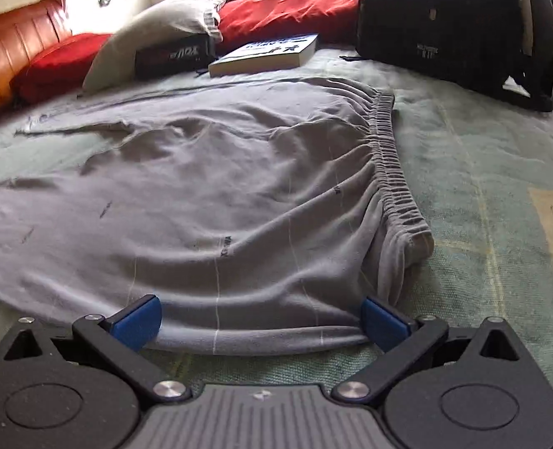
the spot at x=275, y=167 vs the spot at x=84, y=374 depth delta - 6.9 inches
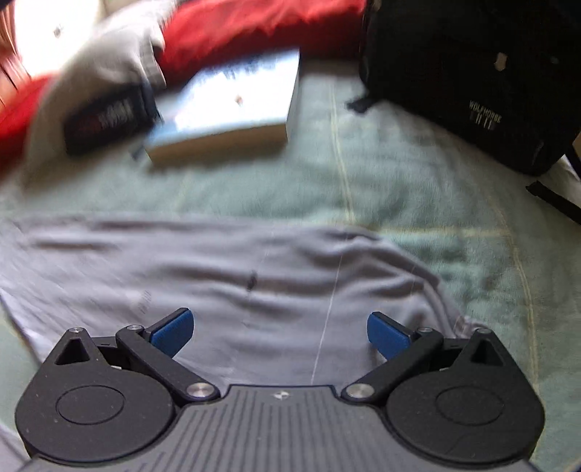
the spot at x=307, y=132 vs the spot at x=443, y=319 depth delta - 4.6 inches
